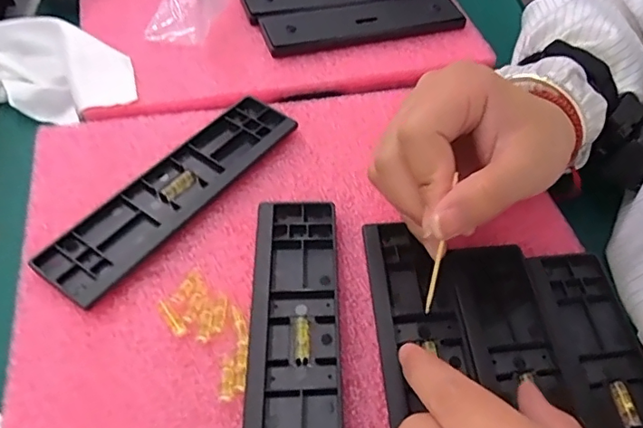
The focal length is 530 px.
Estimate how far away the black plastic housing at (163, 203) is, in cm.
29.8
